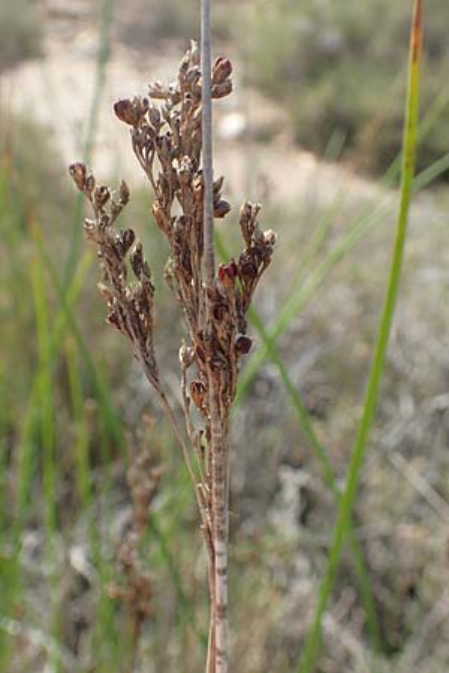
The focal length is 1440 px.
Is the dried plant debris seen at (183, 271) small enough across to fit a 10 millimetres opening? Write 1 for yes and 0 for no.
0

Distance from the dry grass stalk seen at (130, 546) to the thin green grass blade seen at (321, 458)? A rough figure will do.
56 millimetres.

